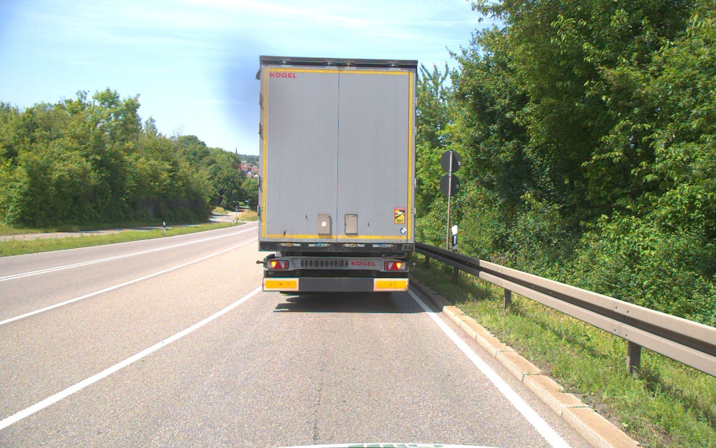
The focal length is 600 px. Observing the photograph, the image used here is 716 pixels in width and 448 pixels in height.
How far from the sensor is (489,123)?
1713cm

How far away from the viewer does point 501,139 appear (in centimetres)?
1652

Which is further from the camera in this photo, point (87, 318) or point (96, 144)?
point (96, 144)

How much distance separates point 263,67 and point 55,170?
43715 millimetres

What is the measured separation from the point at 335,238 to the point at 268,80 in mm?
2636

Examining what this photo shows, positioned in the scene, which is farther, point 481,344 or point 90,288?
point 90,288

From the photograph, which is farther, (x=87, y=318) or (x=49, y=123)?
(x=49, y=123)

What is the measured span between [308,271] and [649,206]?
6.15 meters

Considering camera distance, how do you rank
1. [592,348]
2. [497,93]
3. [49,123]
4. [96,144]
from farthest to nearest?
[49,123], [96,144], [497,93], [592,348]

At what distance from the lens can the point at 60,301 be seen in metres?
10.5

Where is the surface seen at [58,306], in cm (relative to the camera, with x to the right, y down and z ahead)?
(-506, 136, 1000)

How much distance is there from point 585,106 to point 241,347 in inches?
323

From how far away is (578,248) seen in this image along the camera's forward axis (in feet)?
44.9

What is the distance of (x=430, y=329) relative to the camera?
30.5 ft

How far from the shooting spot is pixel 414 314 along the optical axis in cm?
979

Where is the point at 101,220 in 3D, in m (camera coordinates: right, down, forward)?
(-24.08, -0.01, 55.23)

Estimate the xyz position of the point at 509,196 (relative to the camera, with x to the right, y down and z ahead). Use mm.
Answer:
(4226, -653, 17490)

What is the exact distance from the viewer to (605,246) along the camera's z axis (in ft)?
37.2

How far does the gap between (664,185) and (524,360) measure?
18.9 feet

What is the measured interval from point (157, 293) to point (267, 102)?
15.3ft

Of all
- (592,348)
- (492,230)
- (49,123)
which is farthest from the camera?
(49,123)

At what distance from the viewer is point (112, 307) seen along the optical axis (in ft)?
33.1

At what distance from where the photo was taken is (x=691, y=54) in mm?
7352
